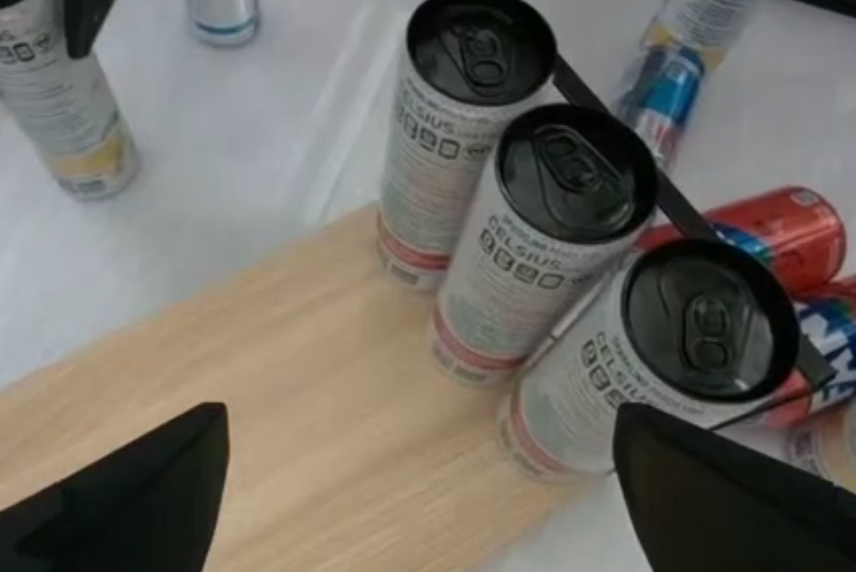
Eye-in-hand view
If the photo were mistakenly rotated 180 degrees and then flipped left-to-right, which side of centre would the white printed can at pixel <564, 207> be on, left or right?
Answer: right
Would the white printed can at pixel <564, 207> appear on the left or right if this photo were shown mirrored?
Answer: left
